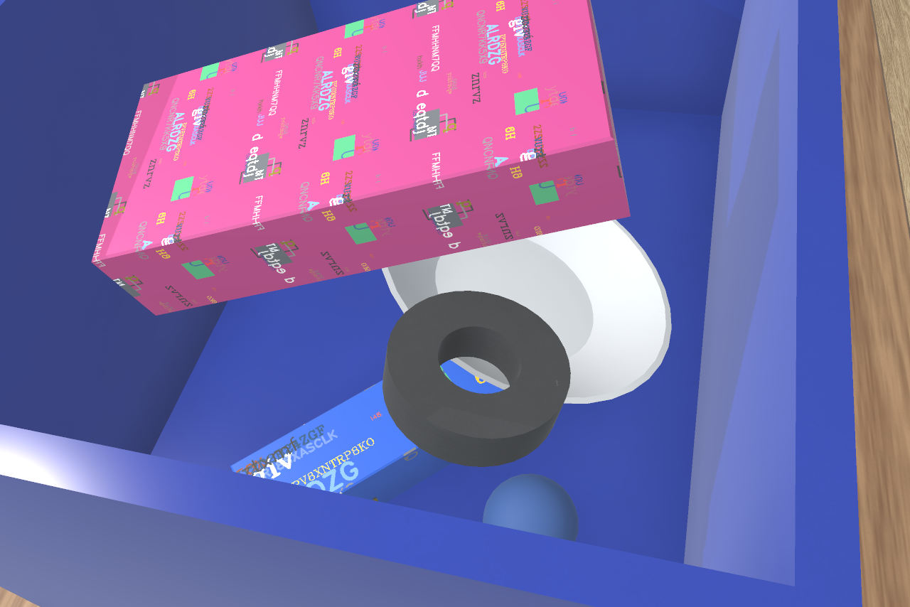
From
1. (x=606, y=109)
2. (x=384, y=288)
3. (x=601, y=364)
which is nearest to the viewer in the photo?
(x=606, y=109)

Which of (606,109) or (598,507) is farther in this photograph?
(598,507)

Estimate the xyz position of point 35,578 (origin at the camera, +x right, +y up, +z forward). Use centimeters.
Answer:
(-15.9, -10.4, 29.6)

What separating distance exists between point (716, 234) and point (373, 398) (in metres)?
0.20

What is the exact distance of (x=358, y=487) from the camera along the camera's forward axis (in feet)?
1.19

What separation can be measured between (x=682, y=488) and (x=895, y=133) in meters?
1.70

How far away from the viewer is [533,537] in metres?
0.15

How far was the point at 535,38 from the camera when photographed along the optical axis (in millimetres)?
250

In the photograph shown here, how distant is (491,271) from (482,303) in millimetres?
75

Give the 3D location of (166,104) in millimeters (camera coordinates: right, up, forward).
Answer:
(-109, 75, 296)

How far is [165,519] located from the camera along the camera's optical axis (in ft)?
0.55

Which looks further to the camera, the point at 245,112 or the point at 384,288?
the point at 384,288

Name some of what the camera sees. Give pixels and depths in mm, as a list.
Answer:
- box [364, 152]: 246 mm

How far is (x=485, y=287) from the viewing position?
1.243ft

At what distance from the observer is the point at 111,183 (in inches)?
14.26

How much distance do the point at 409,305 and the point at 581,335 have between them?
94 mm

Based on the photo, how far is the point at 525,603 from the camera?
15.2 centimetres

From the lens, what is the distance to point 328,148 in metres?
0.25
